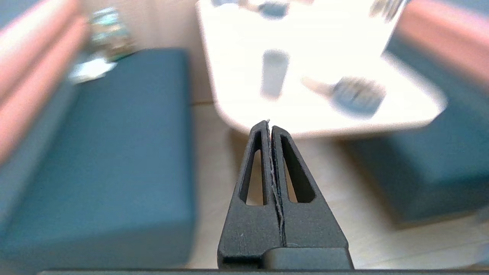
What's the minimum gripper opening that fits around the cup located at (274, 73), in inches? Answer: My estimate is 2.3 inches.
